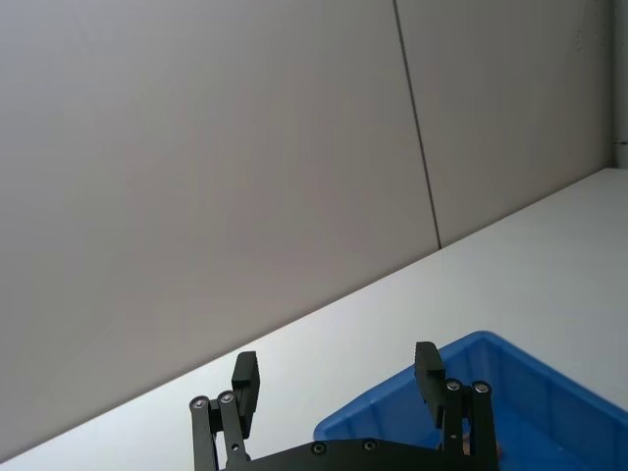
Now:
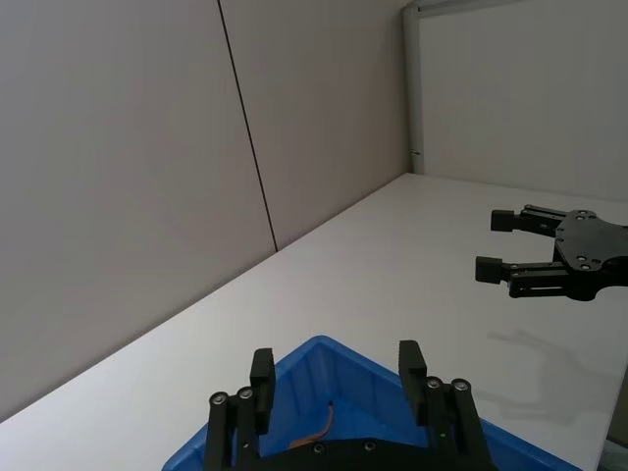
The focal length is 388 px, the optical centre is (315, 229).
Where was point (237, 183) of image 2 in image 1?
[403, 176]
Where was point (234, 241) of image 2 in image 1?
[397, 235]
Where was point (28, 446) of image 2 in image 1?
[218, 389]
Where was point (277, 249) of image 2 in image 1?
[441, 246]
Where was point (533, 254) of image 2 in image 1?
out of view
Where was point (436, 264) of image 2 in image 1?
out of view
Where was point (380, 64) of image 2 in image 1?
[576, 38]
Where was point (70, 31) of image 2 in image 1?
[263, 43]
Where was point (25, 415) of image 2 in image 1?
[216, 364]
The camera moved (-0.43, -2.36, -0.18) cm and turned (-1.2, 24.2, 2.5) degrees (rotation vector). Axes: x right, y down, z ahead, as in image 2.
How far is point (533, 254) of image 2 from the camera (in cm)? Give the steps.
Match in image 1: out of view, so can't triangulate
Depth ≈ 56.1 cm
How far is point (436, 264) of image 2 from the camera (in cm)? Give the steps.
Match in image 1: out of view, so can't triangulate
Depth ≈ 57.9 cm
